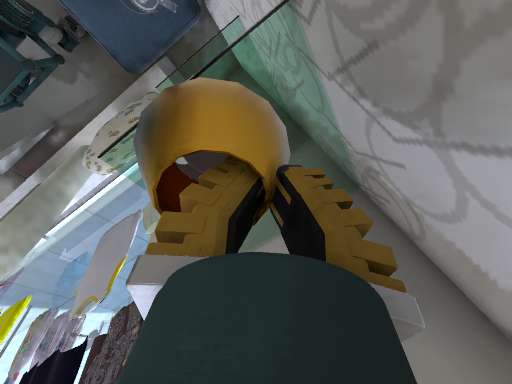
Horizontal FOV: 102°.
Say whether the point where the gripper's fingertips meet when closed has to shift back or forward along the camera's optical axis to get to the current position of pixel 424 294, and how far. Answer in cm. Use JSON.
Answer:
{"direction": "forward", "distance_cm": 6.2}

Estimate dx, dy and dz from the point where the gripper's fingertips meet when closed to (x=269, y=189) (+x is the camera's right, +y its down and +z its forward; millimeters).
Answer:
(-1, -2, -13)

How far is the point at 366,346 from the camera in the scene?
36 mm

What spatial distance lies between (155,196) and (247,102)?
0.066 metres

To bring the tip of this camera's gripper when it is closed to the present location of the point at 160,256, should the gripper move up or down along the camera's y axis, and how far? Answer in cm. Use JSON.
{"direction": "down", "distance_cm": 1.7}

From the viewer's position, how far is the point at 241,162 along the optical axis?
4.21 inches

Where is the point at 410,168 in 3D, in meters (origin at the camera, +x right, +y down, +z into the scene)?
(0.098, -0.015, 0.131)

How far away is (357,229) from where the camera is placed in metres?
0.084

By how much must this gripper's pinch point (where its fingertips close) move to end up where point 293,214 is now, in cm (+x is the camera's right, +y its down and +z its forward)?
(1.0, 1.0, -2.0)

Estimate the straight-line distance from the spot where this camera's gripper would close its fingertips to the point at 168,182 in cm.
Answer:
8.2

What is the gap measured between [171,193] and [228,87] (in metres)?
0.087

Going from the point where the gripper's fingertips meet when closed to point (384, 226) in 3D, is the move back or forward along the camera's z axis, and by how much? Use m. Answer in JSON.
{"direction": "forward", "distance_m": 0.114}

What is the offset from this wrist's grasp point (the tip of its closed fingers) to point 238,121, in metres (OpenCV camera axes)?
(-0.016, -0.035, -0.019)

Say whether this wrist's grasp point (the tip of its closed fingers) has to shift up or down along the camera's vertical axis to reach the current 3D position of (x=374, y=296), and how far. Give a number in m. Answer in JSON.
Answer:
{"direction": "down", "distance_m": 0.023}

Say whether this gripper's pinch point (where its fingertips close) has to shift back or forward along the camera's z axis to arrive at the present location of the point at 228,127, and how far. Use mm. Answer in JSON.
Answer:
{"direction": "back", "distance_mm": 23}

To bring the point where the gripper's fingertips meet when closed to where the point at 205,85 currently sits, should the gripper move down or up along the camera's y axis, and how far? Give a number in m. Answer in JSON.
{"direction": "up", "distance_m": 0.055}

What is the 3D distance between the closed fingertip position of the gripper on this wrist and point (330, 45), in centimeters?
10.4

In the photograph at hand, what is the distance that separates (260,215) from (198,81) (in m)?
0.077

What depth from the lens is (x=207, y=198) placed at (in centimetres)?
8.2

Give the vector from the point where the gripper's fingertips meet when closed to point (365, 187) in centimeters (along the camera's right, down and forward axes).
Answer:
(12.7, -0.6, 13.7)
